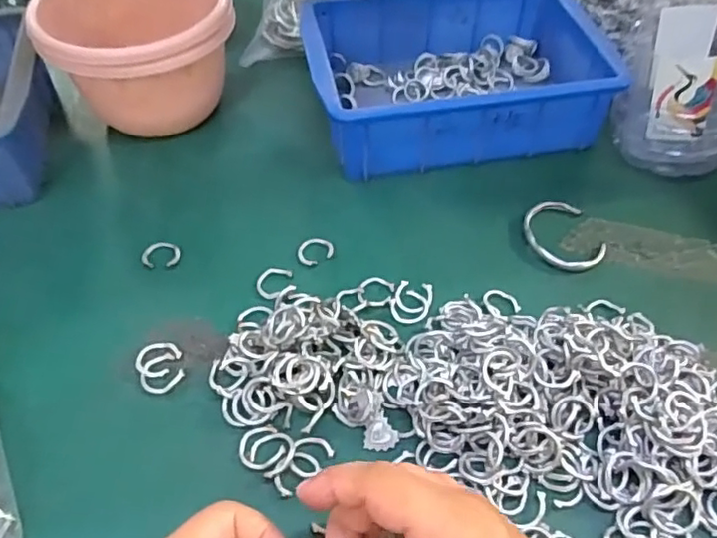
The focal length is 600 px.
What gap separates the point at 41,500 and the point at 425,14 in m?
0.486

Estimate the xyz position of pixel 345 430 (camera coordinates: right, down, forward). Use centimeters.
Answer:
(-0.8, 9.5, 35.2)

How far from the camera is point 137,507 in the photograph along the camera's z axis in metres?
0.328

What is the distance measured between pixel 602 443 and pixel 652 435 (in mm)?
27

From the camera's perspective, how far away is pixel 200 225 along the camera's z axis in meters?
0.463

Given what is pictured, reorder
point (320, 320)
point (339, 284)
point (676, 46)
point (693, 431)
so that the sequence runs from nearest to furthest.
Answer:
point (693, 431), point (320, 320), point (339, 284), point (676, 46)

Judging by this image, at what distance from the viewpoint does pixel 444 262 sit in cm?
43.5

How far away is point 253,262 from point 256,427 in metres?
0.128

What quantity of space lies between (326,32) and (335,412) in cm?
36.3

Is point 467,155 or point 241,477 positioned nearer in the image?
point 241,477

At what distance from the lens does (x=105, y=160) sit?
0.515 m

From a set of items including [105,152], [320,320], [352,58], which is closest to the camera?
[320,320]

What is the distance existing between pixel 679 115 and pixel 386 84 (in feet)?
0.828

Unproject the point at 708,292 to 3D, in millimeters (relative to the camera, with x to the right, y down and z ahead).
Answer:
(249, 17, 415)

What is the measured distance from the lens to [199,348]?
39.0cm

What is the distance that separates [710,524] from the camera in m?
0.313

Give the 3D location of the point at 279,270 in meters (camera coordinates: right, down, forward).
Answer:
(-0.056, 0.001, 0.430)

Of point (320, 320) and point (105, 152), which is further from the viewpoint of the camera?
point (105, 152)

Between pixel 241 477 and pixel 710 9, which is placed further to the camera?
pixel 710 9

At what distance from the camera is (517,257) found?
439 millimetres

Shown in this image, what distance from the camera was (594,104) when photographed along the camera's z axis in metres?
0.474

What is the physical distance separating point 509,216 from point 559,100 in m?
0.099

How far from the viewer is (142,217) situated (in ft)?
1.543
